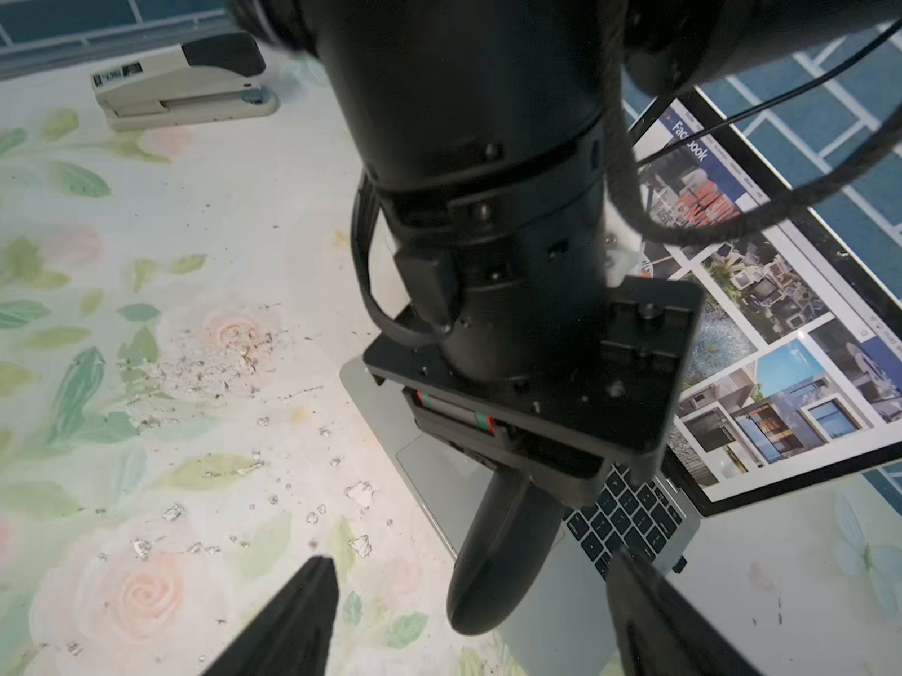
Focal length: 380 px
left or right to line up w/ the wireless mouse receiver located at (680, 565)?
right
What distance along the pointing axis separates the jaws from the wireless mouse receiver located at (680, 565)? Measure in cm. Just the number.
17.4
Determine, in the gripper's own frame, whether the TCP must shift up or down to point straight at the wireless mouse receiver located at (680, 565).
down
